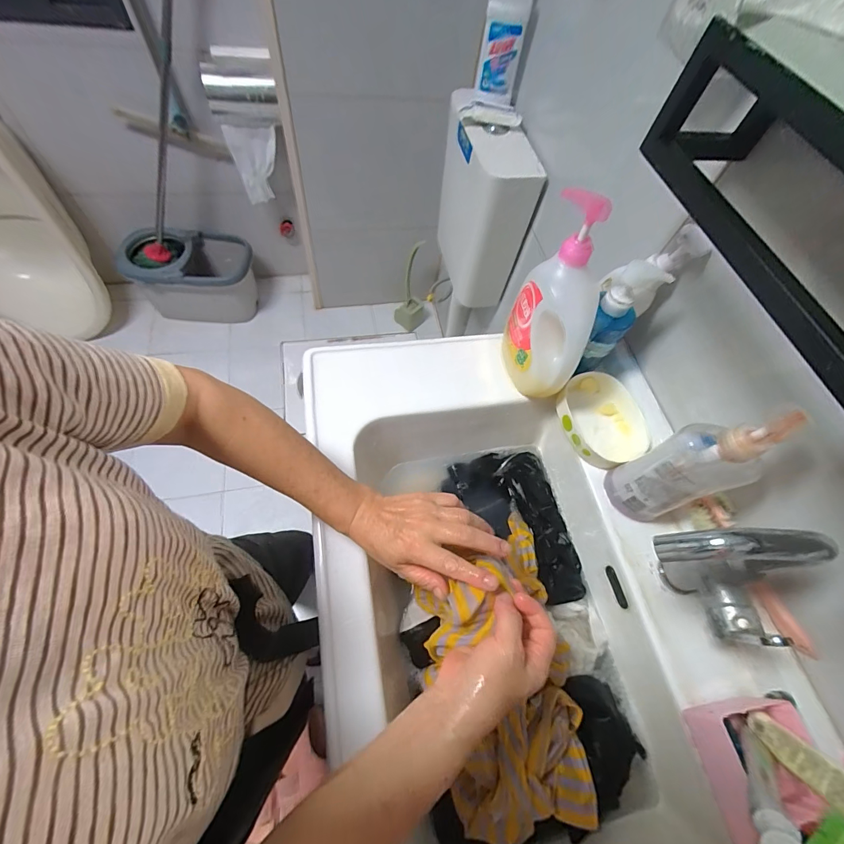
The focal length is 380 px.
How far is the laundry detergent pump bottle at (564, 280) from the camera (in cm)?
48.3
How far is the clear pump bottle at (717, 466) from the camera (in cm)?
41.7
